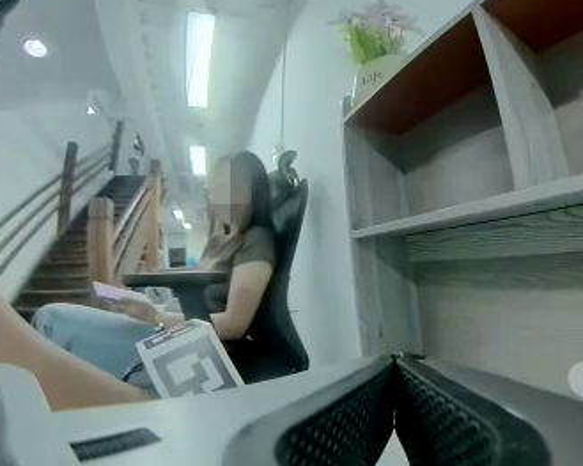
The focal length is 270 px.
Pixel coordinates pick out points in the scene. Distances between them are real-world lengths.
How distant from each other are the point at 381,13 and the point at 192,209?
437.2 cm

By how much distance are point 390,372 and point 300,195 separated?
80.6 centimetres

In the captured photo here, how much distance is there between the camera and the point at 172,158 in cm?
440.4

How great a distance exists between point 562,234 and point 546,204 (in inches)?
3.12

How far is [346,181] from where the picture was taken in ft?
1.501

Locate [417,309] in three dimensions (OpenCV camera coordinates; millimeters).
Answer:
(230, 151, 462)

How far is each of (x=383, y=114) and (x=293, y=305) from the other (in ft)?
3.592

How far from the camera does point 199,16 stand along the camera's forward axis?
4.980ft

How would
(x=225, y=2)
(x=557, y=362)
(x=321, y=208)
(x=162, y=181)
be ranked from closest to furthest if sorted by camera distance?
(x=557, y=362)
(x=321, y=208)
(x=225, y=2)
(x=162, y=181)

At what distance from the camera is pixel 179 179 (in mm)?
4316

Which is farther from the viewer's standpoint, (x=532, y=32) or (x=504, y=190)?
(x=504, y=190)

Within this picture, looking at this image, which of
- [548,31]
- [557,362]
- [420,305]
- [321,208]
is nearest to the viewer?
[548,31]

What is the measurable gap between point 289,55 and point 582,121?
169.1 centimetres

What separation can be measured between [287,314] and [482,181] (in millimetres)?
703

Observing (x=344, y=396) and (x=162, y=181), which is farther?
(x=162, y=181)

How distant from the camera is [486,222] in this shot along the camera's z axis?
0.294 m

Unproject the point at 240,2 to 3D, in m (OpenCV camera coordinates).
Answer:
(-0.534, -1.704, 1.762)

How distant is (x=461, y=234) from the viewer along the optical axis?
1.120ft

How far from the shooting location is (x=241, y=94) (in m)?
2.908

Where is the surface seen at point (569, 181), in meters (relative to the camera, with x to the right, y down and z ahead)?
(0.187, -0.036, 0.115)

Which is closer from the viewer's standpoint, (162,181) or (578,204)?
(578,204)

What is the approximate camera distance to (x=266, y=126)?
6.752ft

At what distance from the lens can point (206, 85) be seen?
7.376ft
